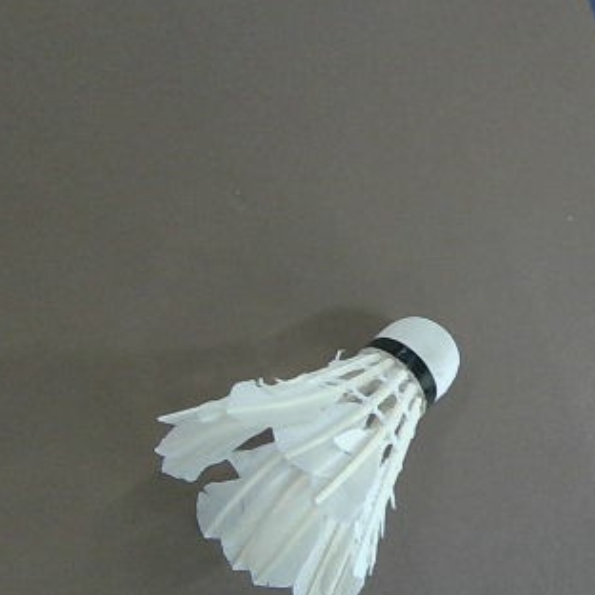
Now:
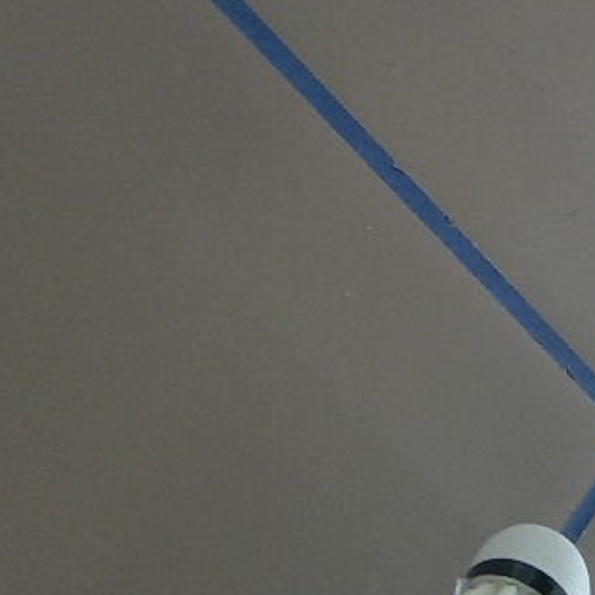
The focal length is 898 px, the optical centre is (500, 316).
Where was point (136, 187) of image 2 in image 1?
[422, 18]
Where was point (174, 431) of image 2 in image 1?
[369, 279]
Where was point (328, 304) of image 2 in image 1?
[549, 220]
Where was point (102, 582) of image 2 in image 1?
hidden
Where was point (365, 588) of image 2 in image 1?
[485, 534]
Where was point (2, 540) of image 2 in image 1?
[164, 314]
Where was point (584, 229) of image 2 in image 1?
out of view
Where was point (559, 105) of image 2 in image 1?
out of view
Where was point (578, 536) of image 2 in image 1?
out of view
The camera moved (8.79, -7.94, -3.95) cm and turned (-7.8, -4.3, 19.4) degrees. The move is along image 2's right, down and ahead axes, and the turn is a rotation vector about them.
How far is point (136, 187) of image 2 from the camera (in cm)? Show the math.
In image 1: (422, 18)
Lens distortion: small
With the camera's turn undone = (422, 18) rotated by (7.8, 4.3, -19.4) degrees = (366, -85)
Shift in y = -85 - 187 = -272 px
Pixels from centre = -85 - 316 = -401 px
Depth = (focal length × move down - pixels from centre × move ahead) / shift = (898 × (-7.94) - (-401) × (-3.95)) / (-272) = (-7130.12 - 1583.95) / (-272) = -8714.07 / (-272) = 32.0 cm
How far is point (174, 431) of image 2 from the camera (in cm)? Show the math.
In image 1: (369, 279)
Lens distortion: small
With the camera's turn undone = (369, 279) rotated by (7.8, 4.3, -19.4) degrees = (409, 193)
Shift in y = 193 - 431 = -238 px
Pixels from centre = 193 - 316 = -123 px
Depth = (focal length × move down - pixels from centre × move ahead) / shift = (898 × (-7.94) - (-123) × (-3.95)) / (-238) = (-7130.12 - 485.85) / (-238) = -7615.97 / (-238) = 32.0 cm
